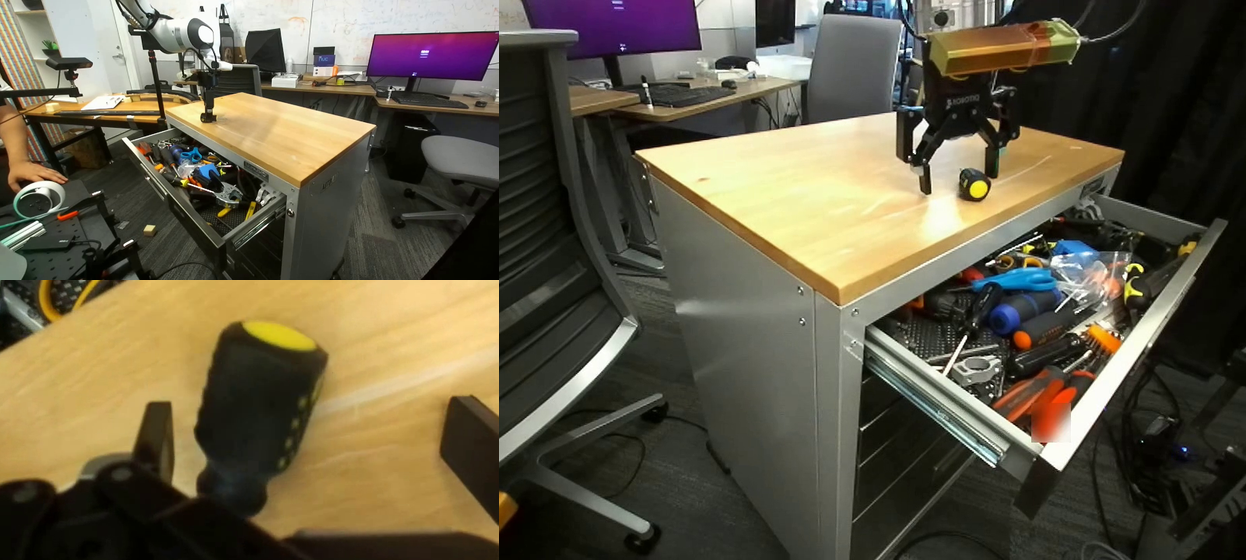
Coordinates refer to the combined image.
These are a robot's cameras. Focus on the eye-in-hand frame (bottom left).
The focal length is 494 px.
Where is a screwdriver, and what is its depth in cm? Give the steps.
Location: (254, 409)
Endpoints: (201, 400), (303, 434)
Size in pixels = sqrt((303 - 201)^2 + (434 - 400)^2) = 108 px
Actual size: about 2.8 cm
Distance from the camera = focal length * actual size / size in pixels = 494 * 2.8 / 108 = 12.8 cm
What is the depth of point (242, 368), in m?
0.121
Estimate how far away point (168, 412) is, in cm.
13.5
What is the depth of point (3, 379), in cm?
15.3
